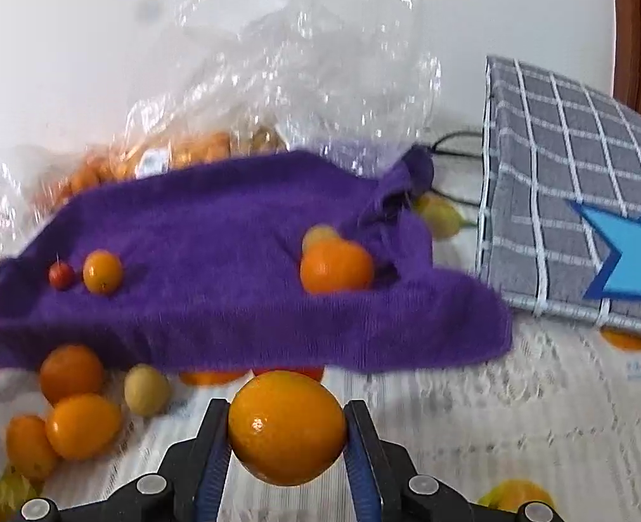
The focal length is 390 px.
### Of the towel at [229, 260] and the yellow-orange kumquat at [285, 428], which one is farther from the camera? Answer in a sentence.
Between the yellow-orange kumquat at [285, 428] and the towel at [229, 260], the object deeper in the scene is the towel.

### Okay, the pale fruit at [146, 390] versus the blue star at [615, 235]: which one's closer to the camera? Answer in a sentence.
Of the two, the pale fruit at [146, 390] and the blue star at [615, 235], the one nearest the camera is the pale fruit.

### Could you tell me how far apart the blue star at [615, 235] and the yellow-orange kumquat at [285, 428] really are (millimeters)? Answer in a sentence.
Measured point to point, the blue star at [615, 235] and the yellow-orange kumquat at [285, 428] are 257 millimeters apart.

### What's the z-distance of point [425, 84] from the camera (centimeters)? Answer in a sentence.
Point [425, 84] lies at roughly 29.1 centimeters from the camera.

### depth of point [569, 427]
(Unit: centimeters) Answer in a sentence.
From the lens, point [569, 427] is about 14.0 centimeters away.

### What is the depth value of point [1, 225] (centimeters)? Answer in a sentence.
Relative to the camera, point [1, 225] sits at a depth of 37.0 centimeters.

